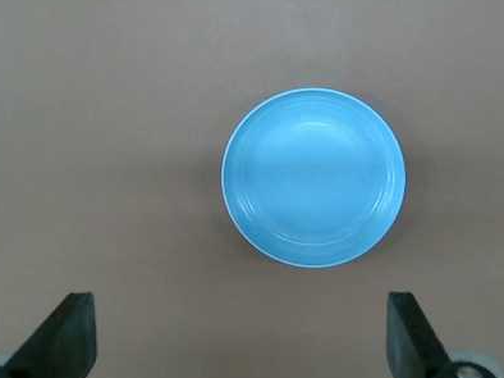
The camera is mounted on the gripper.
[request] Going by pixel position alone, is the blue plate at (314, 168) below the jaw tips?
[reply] no
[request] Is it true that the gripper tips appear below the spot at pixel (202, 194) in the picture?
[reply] yes
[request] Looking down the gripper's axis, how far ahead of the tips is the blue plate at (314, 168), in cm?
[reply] approx. 38.8 centimeters
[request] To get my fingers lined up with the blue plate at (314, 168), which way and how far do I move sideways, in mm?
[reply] 54 millimeters to the right
